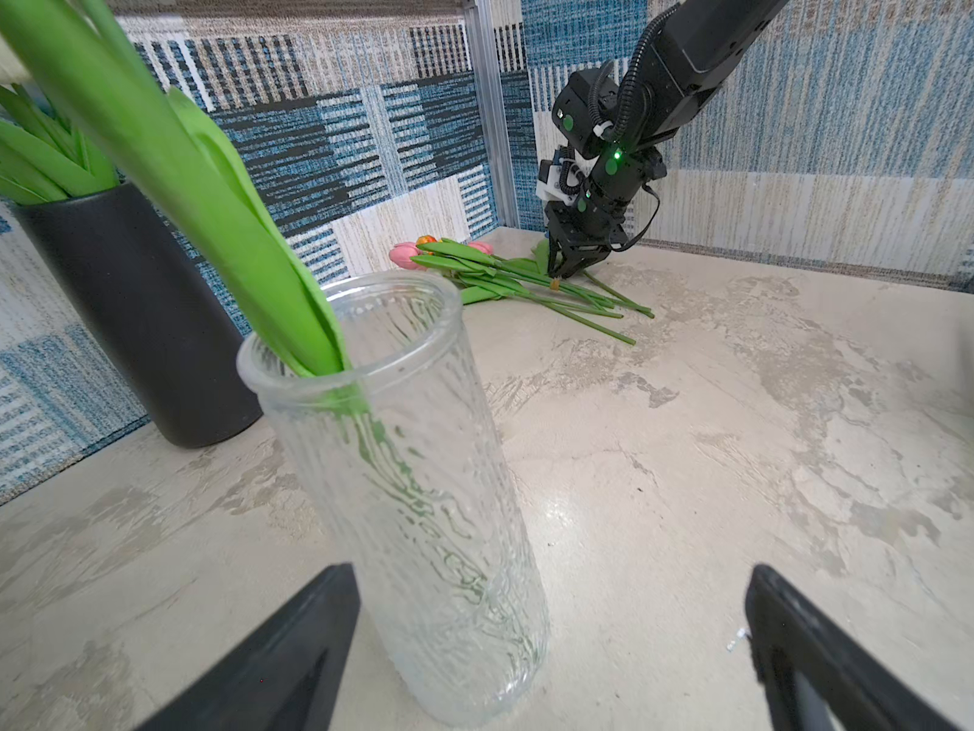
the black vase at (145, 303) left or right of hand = left
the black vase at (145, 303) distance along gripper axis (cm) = 25
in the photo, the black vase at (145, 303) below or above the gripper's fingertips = above
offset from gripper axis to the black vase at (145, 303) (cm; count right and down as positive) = -32, 3
